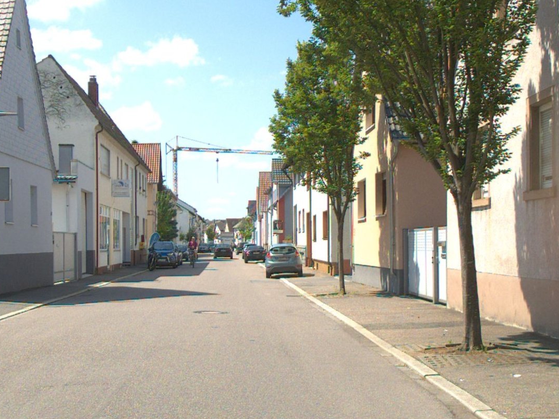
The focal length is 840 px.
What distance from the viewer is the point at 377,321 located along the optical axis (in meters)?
16.2

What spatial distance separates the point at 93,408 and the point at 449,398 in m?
3.47

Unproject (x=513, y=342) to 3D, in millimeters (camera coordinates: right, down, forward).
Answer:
(3249, 1767, 11840)

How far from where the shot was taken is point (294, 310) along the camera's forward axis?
771 inches

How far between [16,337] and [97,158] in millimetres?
27950

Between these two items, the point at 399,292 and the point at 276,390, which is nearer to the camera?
the point at 276,390

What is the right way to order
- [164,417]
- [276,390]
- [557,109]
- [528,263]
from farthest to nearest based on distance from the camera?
[528,263] → [557,109] → [276,390] → [164,417]

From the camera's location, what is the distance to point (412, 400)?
8337 millimetres

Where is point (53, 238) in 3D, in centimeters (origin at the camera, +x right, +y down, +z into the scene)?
(-829, 100, 3049)

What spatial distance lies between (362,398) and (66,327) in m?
8.55

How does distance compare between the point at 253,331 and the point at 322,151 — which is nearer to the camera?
the point at 253,331

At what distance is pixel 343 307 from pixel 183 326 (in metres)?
5.58

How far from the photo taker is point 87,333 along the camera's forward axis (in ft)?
46.5

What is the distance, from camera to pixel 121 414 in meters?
7.35

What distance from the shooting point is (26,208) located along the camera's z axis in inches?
1049

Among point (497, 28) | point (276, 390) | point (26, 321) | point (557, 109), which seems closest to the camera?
point (276, 390)

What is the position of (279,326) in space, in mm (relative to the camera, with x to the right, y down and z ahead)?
(-8, 2068, 15591)

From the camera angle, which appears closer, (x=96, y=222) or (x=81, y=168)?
(x=81, y=168)

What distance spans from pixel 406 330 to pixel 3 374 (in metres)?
7.36

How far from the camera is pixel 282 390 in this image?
8730 millimetres

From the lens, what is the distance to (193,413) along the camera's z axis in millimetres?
7486

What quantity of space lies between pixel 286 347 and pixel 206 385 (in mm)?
3462

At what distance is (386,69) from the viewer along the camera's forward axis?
40.3ft
